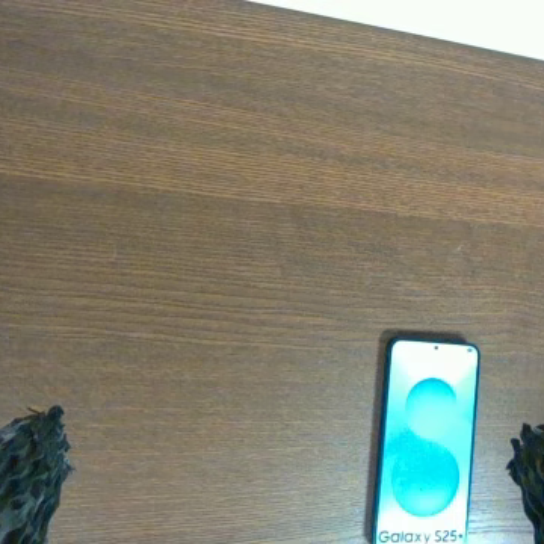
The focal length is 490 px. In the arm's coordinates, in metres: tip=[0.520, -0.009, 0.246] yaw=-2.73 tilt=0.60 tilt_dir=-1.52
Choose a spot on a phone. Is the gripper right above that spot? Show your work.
Phone: at (422, 503)
Where the gripper would land: (211, 354)
Error right in the picture ≈ 0.157 m
Error up in the picture ≈ -0.110 m
Picture right, in the arm's axes = (cos(yaw), sin(yaw)) = (cos(-2.73), sin(-2.73)) = (-0.916, -0.400)
Picture up, in the arm's axes = (-sin(yaw), cos(yaw)) = (0.400, -0.916)
Move = error right × picture right + error up × picture up = 0.157 × (-0.916, -0.400) + (-0.110) × (0.400, -0.916) = (-0.188, 0.038) m
Goal = tip + move = (0.520, -0.009) + (-0.188, 0.038) = (0.332, 0.029) m
Distance to move = √((-0.188)² + 0.038²) = 0.192 m
Lined up (within 0.02 m)? 0.192 ≥ 0.02, so no
